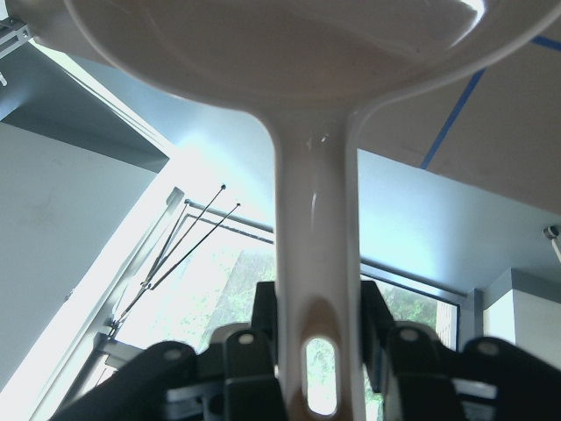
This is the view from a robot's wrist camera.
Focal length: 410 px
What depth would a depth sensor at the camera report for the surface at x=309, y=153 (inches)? 5.6 in
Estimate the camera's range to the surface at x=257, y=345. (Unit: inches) 4.1 in
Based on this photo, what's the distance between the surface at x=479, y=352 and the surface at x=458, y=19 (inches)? 5.5 in
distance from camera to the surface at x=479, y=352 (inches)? 4.0 in
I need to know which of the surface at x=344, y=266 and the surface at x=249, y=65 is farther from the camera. the surface at x=249, y=65
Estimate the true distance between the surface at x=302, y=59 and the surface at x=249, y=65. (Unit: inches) 1.0 in
